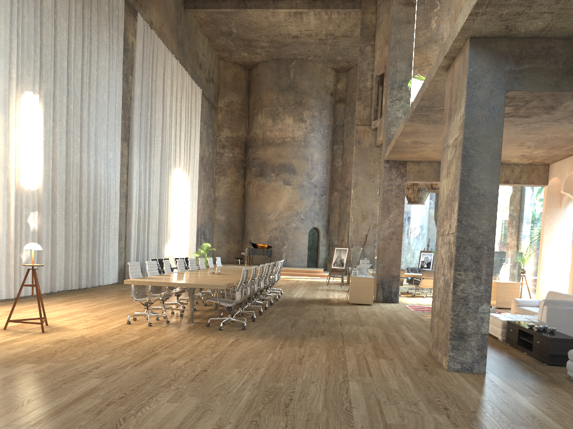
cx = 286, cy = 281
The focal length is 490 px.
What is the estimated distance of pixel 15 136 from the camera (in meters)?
9.95

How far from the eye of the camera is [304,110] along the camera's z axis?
2666cm

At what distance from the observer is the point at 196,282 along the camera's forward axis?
7864mm

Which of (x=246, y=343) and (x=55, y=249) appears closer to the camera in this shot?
(x=246, y=343)

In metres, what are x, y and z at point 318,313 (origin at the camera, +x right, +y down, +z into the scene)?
(0.70, 0.70, 10.64)

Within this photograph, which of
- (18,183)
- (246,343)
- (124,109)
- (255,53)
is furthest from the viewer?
(255,53)

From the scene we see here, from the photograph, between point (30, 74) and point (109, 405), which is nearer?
point (109, 405)

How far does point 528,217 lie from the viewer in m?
25.8

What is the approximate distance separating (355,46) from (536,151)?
16.0 metres

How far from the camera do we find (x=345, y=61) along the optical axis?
86.7 ft

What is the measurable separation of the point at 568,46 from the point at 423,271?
33.3 ft

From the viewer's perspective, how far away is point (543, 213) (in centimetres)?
1305

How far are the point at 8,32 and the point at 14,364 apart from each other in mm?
7704

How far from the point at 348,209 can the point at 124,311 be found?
1973cm

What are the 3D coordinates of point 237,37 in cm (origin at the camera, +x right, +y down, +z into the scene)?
(-240, -1192, 2407)

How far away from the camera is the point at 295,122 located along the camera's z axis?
87.4 ft

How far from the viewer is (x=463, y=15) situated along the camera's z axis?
206 inches

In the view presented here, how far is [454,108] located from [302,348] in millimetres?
3670

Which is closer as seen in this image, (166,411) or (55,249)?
(166,411)

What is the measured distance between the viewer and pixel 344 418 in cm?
403

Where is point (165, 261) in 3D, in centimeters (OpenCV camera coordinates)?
(-242, -38, 982)

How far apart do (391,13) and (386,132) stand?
324 cm

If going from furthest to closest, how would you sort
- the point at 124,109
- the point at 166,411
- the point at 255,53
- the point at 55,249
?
the point at 255,53 > the point at 124,109 > the point at 55,249 > the point at 166,411
